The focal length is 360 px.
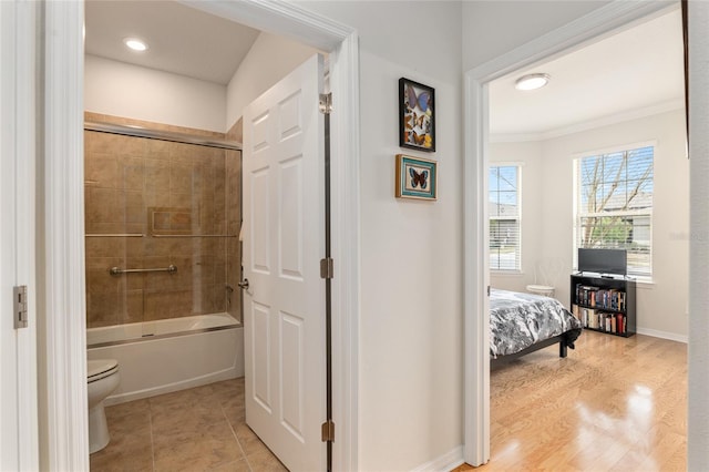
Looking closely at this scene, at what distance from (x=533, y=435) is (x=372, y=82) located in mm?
2348

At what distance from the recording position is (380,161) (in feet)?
5.52

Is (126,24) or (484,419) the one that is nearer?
(484,419)

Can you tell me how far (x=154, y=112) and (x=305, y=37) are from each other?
2772mm

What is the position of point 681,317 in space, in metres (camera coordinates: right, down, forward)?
(3.87, 0.96, 4.21)

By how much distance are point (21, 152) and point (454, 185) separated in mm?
1774

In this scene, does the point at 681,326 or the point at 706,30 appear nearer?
the point at 706,30

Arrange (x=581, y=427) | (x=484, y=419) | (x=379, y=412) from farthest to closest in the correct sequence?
(x=581, y=427), (x=484, y=419), (x=379, y=412)

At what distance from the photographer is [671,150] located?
4.26 metres

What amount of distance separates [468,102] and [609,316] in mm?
4157

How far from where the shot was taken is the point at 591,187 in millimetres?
5090

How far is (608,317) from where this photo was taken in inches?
181

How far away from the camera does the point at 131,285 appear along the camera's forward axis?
3.38m

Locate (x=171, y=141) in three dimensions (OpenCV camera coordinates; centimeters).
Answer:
(-178, -92, 345)

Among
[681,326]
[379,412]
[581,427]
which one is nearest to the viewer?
[379,412]

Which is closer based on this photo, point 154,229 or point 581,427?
point 581,427

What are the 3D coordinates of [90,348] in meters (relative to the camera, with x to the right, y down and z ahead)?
(-2.02, 0.86, 2.73)

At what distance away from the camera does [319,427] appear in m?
1.69

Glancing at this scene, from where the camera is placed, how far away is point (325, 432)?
1.68 meters

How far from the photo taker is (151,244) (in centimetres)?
346

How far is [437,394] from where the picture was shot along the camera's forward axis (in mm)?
1907

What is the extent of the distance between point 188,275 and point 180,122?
5.22 ft

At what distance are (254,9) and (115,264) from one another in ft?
9.56
